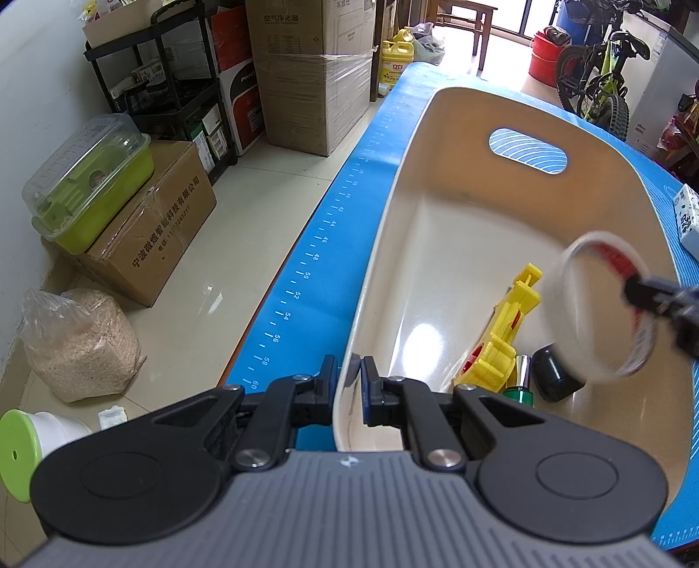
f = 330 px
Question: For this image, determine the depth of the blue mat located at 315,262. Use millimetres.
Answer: 267 millimeters

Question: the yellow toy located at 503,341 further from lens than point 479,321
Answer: no

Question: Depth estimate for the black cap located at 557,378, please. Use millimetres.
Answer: 192 millimeters

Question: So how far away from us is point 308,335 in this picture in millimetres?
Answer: 236 millimeters

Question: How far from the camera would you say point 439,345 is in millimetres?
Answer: 234 millimeters

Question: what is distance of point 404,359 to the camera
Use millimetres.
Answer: 228 millimeters

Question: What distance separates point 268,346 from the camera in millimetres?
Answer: 230 millimeters

